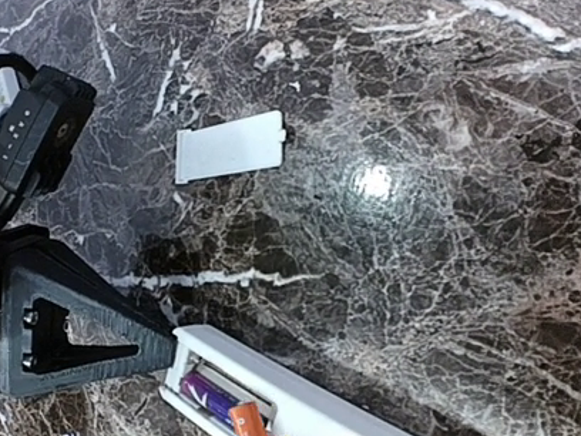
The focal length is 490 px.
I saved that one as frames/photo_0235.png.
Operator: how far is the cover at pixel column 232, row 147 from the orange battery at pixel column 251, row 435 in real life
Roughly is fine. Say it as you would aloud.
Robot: one hundred twenty-one millimetres
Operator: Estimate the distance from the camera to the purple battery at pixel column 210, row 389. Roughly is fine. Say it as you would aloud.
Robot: one hundred eighty-four millimetres
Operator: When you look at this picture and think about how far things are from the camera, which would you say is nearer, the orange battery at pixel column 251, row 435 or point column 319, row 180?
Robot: the orange battery at pixel column 251, row 435
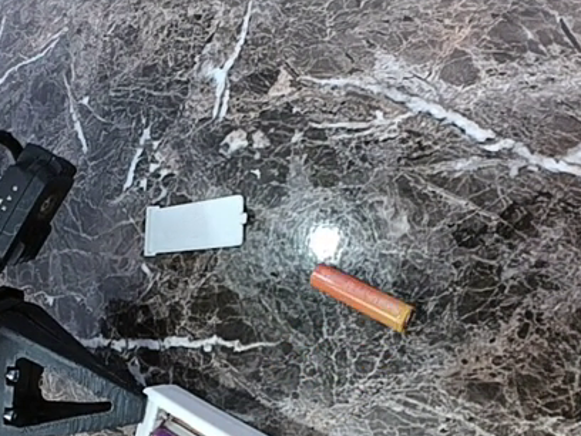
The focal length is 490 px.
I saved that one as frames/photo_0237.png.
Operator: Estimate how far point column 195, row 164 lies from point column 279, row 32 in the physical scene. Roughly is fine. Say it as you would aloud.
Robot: eighty-one millimetres
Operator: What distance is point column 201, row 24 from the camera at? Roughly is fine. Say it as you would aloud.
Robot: two hundred sixty-six millimetres
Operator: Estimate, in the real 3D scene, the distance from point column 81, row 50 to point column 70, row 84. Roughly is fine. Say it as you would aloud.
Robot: twenty-eight millimetres
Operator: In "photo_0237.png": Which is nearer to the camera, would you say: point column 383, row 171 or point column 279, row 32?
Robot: point column 383, row 171
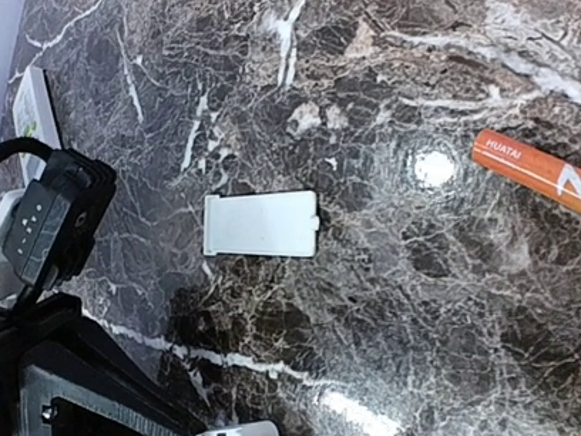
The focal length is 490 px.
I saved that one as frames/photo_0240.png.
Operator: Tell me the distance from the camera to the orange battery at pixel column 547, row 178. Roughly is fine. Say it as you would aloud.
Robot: one hundred thirteen millimetres
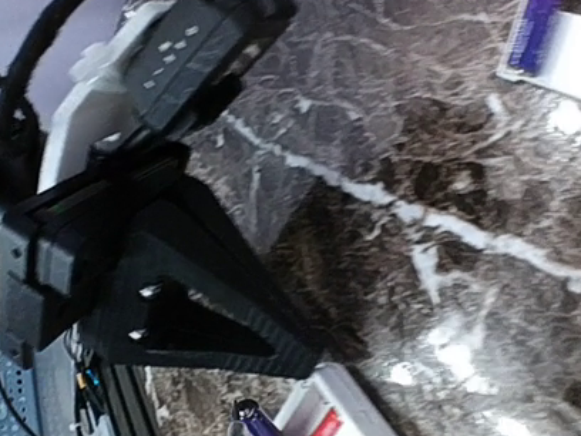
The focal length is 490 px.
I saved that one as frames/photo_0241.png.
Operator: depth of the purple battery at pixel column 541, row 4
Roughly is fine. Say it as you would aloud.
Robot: one hundred seventeen millimetres
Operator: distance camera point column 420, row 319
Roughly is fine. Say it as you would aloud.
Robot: one hundred fifty-two millimetres
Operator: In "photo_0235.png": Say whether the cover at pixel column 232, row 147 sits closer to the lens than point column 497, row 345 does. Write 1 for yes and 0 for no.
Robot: 0
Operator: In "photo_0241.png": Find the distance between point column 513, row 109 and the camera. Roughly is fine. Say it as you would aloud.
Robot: one hundred thirty-four millimetres
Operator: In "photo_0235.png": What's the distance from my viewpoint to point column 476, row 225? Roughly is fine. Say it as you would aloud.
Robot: one hundred fifty-one millimetres
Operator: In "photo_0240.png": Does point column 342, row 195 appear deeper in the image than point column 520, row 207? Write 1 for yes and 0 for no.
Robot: 1
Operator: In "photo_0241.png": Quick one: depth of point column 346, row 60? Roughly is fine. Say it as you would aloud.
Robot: one hundred ninety-four millimetres
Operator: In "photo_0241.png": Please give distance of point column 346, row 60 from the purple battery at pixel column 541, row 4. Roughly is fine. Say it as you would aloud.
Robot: ninety-one millimetres
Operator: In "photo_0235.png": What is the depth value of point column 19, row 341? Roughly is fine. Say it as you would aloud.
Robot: one hundred seventy-eight millimetres
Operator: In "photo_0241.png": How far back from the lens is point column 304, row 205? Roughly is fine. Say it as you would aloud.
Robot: two hundred five millimetres
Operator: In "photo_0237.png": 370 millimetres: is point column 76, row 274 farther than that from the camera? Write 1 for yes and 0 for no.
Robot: 0
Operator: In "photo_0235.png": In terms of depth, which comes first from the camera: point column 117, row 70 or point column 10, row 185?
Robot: point column 10, row 185
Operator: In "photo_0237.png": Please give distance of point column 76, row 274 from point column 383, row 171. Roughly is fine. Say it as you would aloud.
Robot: one hundred ninety-eight millimetres
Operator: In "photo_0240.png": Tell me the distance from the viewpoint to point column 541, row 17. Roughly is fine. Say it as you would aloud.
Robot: one hundred twenty-two millimetres
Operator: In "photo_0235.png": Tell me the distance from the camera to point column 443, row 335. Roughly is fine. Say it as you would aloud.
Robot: one hundred fifty-three millimetres
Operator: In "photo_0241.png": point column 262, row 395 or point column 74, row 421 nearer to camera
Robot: point column 262, row 395
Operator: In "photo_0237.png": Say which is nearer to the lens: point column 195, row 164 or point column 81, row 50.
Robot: point column 195, row 164
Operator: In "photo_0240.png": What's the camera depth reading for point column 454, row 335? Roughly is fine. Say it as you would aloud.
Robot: one hundred thirty-seven millimetres
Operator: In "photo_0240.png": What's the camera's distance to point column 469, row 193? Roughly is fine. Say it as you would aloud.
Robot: one hundred thirty-seven millimetres
